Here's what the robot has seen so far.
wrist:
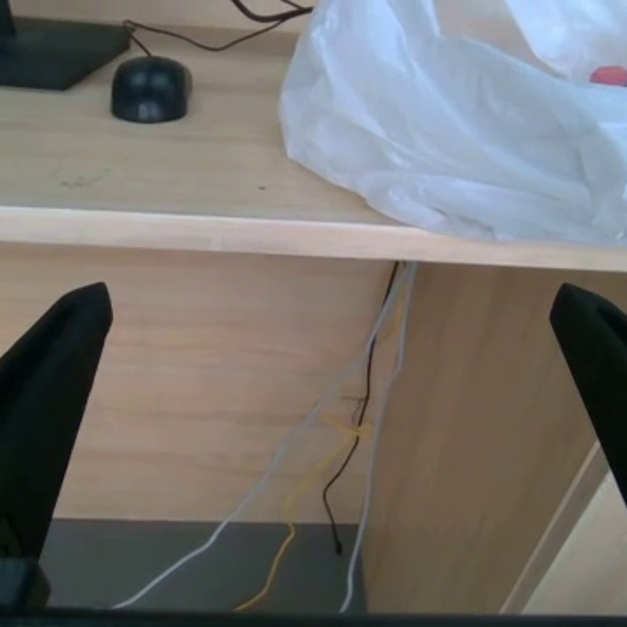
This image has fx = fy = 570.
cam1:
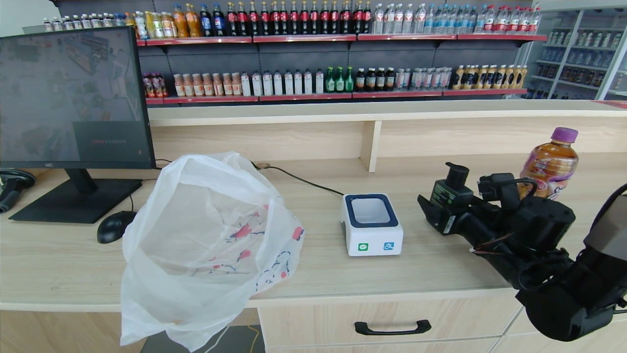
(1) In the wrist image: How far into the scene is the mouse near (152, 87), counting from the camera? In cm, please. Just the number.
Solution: 36.8
